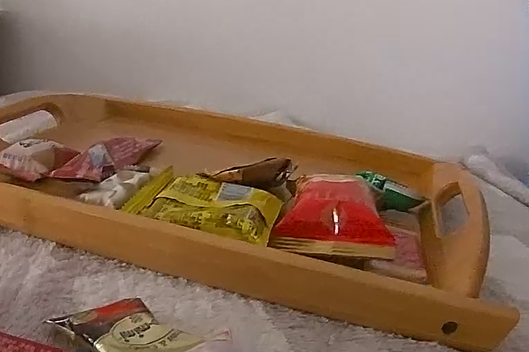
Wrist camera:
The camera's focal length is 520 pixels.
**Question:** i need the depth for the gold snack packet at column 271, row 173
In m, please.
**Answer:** 0.319

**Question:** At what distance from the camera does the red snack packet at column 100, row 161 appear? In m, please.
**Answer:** 0.331

